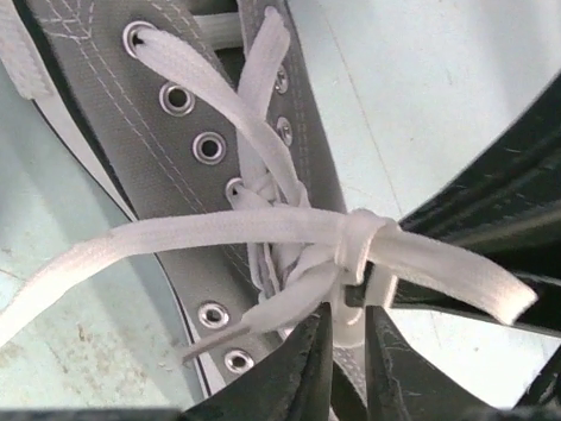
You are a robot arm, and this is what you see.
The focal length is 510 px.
distance from fingertips to the shoe at <131, 43>	91mm.
